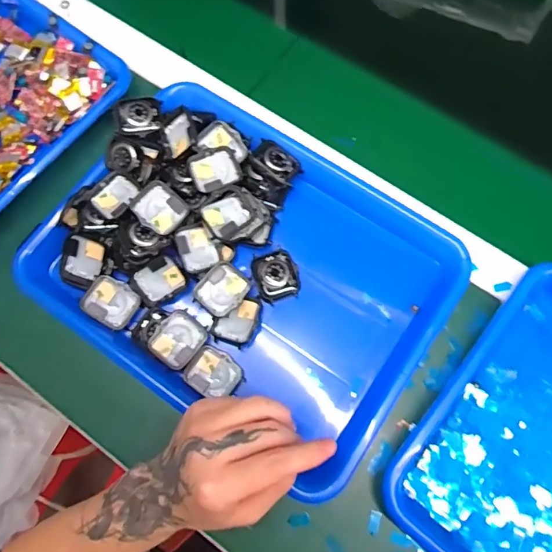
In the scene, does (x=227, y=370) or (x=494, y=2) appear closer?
(x=227, y=370)

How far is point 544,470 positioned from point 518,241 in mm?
360

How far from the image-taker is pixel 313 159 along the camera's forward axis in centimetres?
41.9

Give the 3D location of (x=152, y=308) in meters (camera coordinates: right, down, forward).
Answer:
(-0.108, 0.028, 0.400)

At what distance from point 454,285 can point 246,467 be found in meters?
0.224

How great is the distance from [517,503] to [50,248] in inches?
17.20

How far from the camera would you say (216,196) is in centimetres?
39.6

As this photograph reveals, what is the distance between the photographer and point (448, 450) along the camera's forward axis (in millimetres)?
362

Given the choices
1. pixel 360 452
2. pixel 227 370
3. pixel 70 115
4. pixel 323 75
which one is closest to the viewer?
pixel 360 452

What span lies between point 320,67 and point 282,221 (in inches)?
9.30

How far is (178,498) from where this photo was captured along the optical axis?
298mm

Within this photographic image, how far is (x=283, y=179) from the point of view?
0.405 m

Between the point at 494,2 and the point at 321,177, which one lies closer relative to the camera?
the point at 321,177

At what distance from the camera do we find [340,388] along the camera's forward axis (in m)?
0.385

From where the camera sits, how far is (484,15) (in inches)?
26.92

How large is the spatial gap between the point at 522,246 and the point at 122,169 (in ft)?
1.738

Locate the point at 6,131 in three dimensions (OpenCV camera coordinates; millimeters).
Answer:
(-265, -142, 447)

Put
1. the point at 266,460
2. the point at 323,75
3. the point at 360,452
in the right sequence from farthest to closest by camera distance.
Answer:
the point at 323,75 → the point at 360,452 → the point at 266,460

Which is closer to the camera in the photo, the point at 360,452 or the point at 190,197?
the point at 360,452

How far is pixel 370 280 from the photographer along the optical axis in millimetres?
412

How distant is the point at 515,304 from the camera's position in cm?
37.6

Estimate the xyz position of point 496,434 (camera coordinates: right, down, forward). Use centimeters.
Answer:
(17.4, 12.6, 36.3)

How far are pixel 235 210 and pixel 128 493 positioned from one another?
0.240 meters
